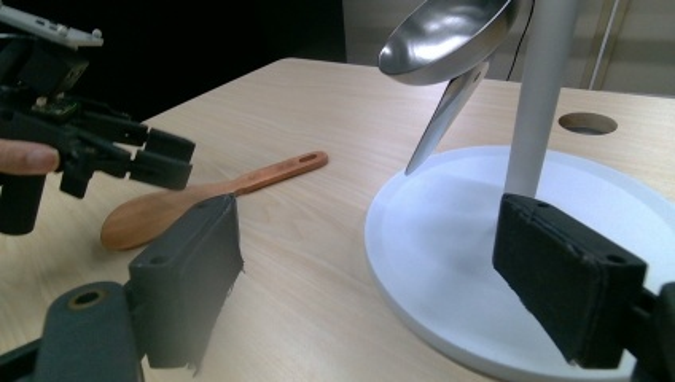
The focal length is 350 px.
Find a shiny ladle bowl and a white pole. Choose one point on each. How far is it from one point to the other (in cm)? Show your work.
Shiny ladle bowl: pixel (452, 31), depth ≈ 16.3 cm
White pole: pixel (554, 18), depth ≈ 15.3 cm
Offset in the image plane ≈ 4.2 cm
Depth offset = 16.3 - 15.3 = 1.0 cm
Total distance = sqrt(offset in the image plane^2 + depth offset^2) = sqrt(4.2^2 + 1.0^2) = 4.3 cm
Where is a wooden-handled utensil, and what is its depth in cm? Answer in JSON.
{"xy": [147, 215], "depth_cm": 31.7}
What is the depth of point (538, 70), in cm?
16.8
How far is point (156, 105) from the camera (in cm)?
132.1
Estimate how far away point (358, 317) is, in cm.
20.9
